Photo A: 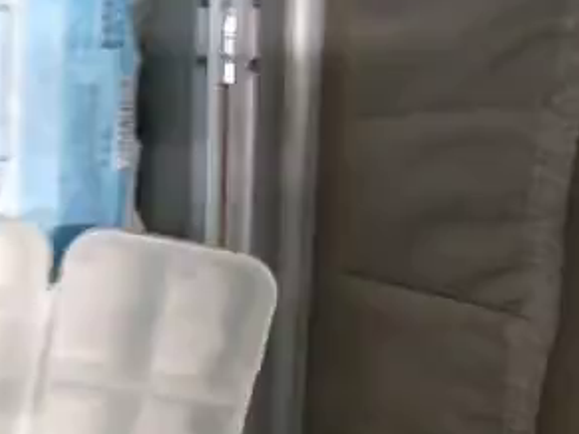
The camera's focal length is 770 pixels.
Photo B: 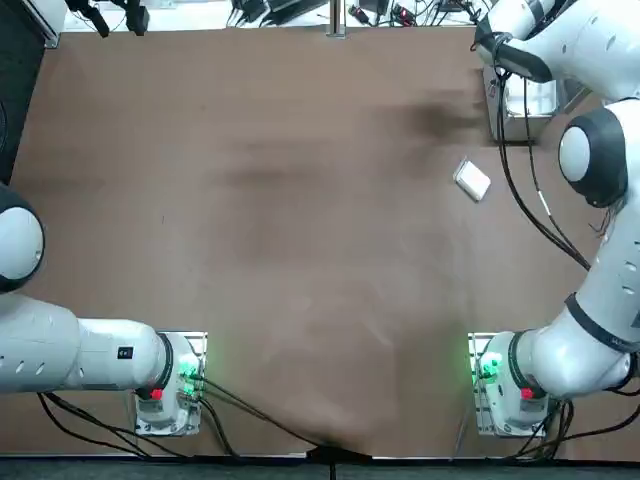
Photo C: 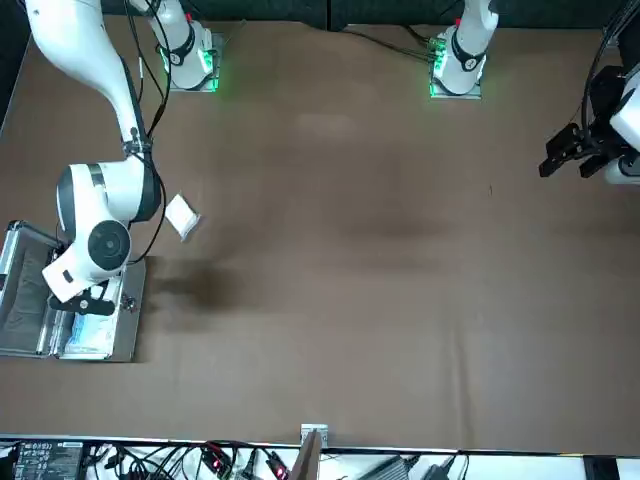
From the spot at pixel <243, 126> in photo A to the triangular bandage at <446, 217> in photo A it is 8 centimeters.
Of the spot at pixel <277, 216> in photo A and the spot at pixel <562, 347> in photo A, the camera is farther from the spot at pixel <277, 216> in photo A.
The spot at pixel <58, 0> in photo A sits 24 centimeters from the camera.
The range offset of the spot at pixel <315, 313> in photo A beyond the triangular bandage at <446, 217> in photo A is 4 centimeters.
